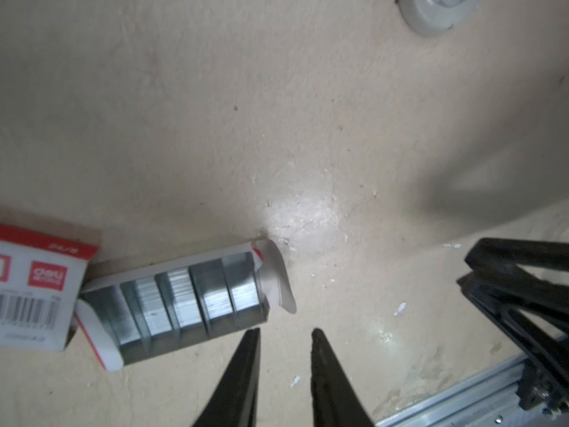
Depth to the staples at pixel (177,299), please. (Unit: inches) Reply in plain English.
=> The staples at pixel (177,299) has a depth from the camera of 4.3 in.
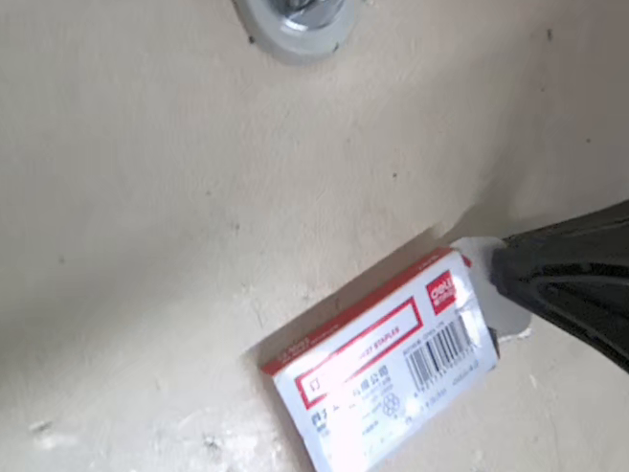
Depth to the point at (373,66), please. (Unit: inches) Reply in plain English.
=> The point at (373,66) has a depth from the camera of 7.7 in.
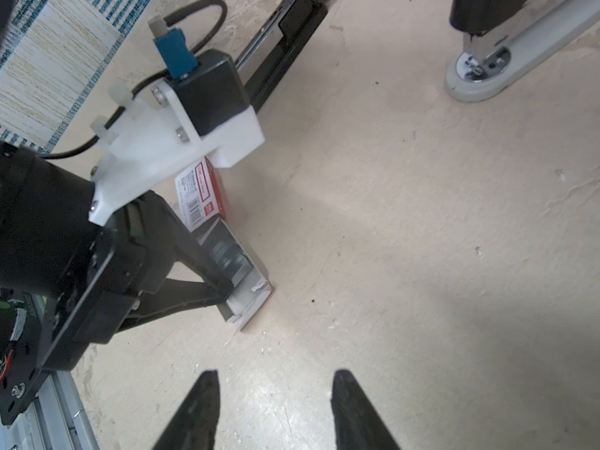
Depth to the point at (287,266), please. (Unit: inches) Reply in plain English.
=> The point at (287,266) has a depth from the camera of 8.8 in.
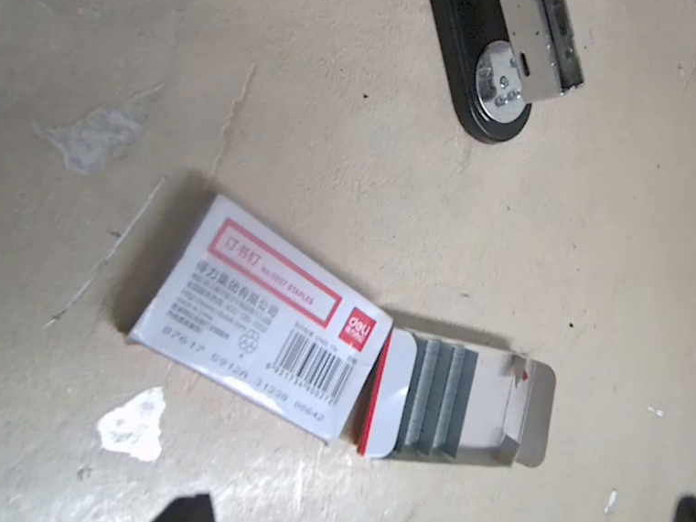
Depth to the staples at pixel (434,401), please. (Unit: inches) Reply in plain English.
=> The staples at pixel (434,401) has a depth from the camera of 8.7 in.
